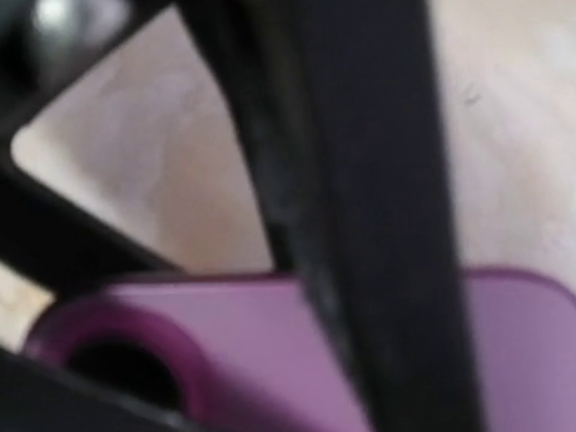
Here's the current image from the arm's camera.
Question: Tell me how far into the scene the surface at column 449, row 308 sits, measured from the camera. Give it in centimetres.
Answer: 5.8 cm

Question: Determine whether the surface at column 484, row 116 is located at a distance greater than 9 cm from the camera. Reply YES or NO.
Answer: YES

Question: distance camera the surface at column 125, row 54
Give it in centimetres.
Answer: 18.8 cm

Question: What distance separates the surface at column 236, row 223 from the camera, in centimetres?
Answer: 17.4 cm

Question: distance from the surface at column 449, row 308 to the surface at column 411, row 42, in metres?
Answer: 0.022 m

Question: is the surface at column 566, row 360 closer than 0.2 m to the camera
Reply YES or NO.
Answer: YES

